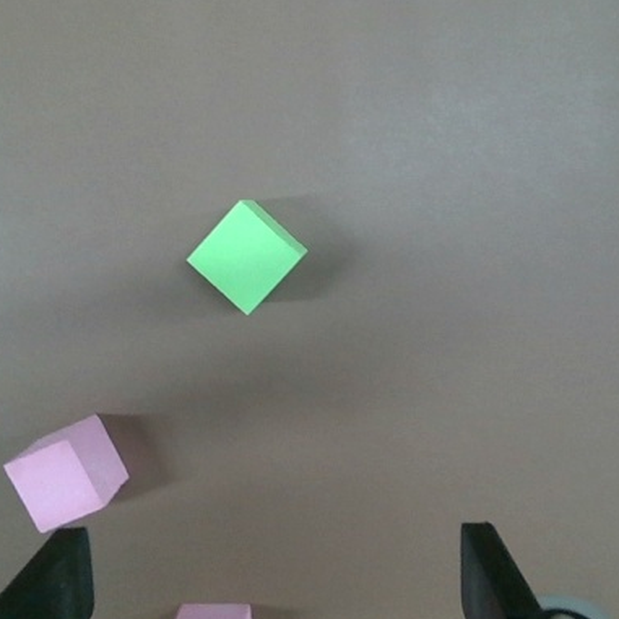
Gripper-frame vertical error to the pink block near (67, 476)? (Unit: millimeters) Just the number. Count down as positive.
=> 112
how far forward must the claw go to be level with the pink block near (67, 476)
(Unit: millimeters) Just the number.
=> 317
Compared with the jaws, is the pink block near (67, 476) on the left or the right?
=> left
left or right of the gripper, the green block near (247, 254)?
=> left
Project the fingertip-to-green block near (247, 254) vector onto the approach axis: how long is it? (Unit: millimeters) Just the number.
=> 306
